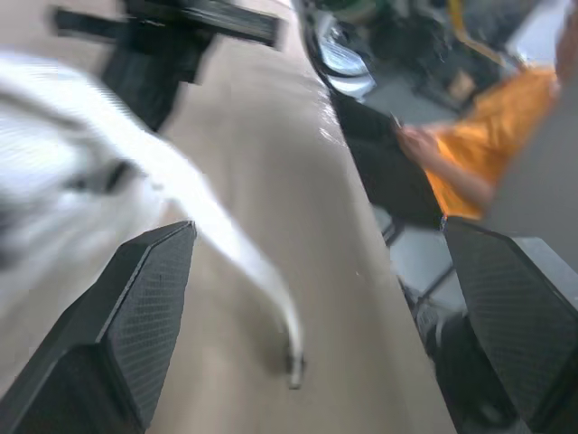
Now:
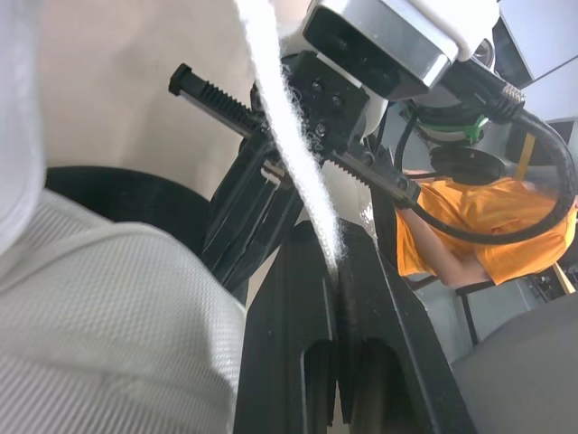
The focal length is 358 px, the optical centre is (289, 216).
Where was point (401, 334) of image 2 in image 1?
on the gripper
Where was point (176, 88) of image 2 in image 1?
[62, 31]
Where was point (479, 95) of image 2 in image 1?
out of view
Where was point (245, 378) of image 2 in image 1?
on the gripper
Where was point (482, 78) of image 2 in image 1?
out of view
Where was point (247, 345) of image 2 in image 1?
on the gripper
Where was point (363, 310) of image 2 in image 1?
on the gripper
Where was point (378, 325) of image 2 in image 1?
on the gripper
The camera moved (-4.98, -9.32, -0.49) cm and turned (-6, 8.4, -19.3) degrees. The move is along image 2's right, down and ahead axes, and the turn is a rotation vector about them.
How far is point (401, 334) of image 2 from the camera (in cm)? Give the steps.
In image 1: it moves with the camera, so can't triangulate
Estimated depth ≈ 5.7 cm
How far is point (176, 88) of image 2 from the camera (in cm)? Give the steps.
In image 1: (62, 31)
Lens distortion: small
Without the rotation = (62, 31) rotated by (6, -8.4, 19.3) degrees = (58, -131)
Shift in y = -131 − 88 = -219 px
Pixels from centre = -131 − 216 = -347 px
Depth = (focal length × move down − pixels from centre × move ahead) ÷ shift = (358 × (-9.32) − (-347) × (-0.49)) ÷ (-219) = (-3336.56 − 170.03) ÷ (-219) = -3506.59 ÷ (-219) = 16.0 cm
